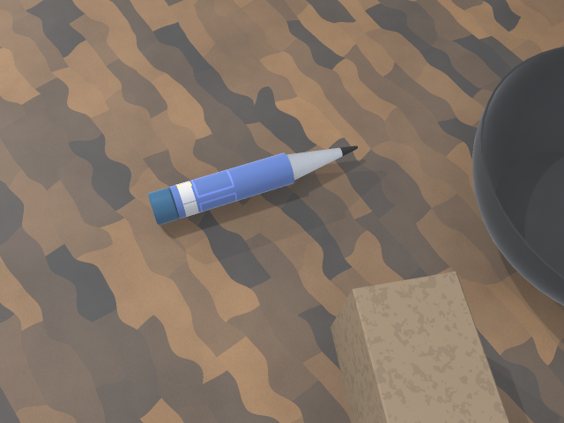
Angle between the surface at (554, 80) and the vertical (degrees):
20
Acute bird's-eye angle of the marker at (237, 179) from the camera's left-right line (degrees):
21
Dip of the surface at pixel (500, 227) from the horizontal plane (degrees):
80
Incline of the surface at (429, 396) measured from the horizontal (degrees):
0
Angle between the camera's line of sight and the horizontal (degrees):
63
